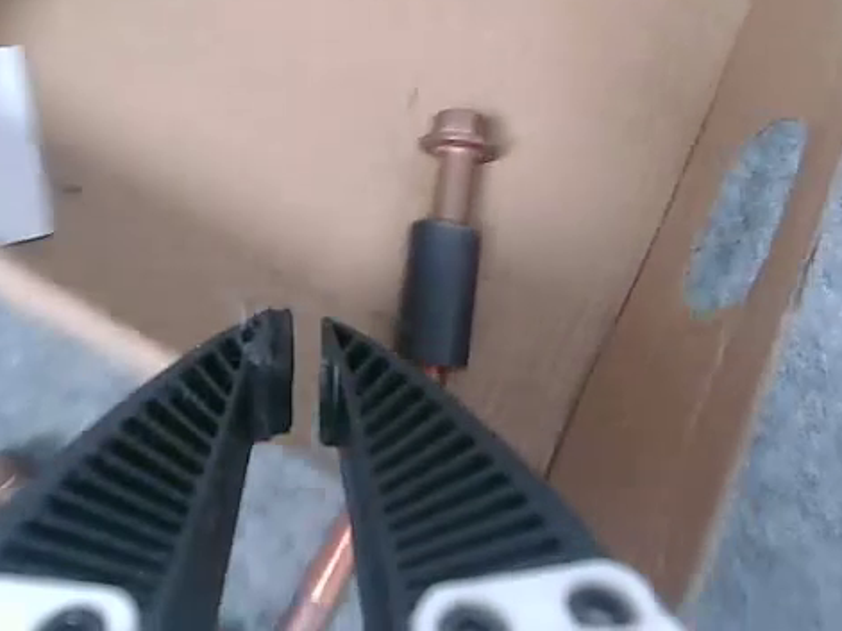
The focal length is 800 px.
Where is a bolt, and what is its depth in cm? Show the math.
Position in the image: (460, 138)
Edges: (431, 209), (475, 113)
Size in the image = √((475 − 431)² + (209 − 113)²) = 106 px
Real size ≈ 2.8 cm
Depth = focal length × real size ÷ size in the image = 800 × 2.8 ÷ 106 = 21.1 cm
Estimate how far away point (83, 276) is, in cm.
19.9
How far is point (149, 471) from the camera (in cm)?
9.7
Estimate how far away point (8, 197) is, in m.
0.199
